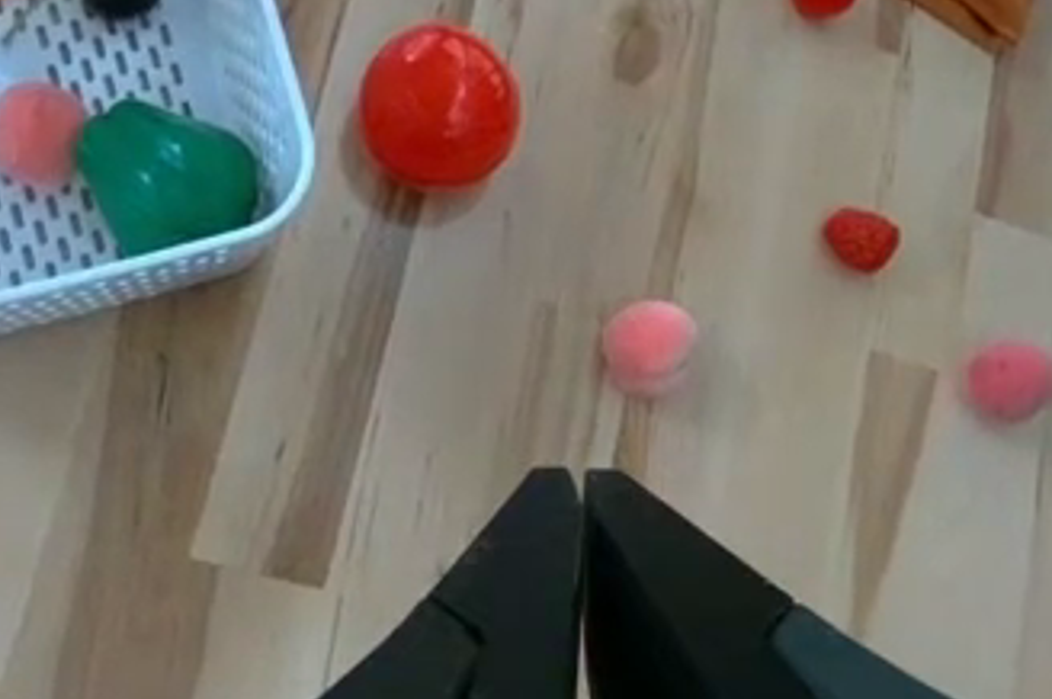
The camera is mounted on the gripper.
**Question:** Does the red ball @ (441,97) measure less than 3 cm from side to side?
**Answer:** No

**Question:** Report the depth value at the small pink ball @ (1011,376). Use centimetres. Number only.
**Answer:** 39.7

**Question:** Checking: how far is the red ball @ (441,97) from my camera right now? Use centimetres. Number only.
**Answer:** 33.8

